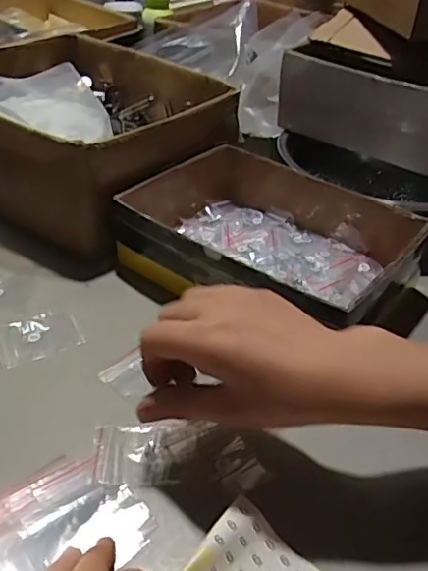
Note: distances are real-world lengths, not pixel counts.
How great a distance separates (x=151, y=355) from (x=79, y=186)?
227 millimetres

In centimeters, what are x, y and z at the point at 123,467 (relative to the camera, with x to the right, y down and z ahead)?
(-5.9, 11.9, 36.3)

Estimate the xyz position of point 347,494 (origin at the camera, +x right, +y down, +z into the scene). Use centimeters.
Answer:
(9.0, 14.1, 36.9)

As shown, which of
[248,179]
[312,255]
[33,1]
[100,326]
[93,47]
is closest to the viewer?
[100,326]

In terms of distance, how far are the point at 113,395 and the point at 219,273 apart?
0.414 feet

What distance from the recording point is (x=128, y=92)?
0.753 meters

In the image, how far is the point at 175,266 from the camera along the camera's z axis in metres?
0.492

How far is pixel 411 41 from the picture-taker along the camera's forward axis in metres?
0.581

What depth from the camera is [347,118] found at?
62.3 cm

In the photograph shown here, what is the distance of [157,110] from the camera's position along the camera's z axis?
73.2 cm

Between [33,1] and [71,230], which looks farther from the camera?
[33,1]

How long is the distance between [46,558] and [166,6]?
0.935 m

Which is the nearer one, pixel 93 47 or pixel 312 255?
pixel 312 255

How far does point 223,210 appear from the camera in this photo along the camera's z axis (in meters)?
0.610

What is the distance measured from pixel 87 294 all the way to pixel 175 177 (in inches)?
6.09

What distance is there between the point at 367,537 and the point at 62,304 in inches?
12.12

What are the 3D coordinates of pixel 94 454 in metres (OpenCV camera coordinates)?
(-0.079, 0.112, 0.370)

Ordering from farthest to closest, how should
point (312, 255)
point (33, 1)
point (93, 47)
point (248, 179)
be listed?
point (33, 1) > point (93, 47) > point (248, 179) > point (312, 255)

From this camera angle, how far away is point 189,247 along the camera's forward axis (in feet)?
1.523

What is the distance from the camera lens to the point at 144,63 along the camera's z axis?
719mm

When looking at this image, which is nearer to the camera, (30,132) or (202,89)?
(30,132)

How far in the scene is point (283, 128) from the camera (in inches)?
26.50

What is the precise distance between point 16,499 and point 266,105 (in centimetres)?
54.9
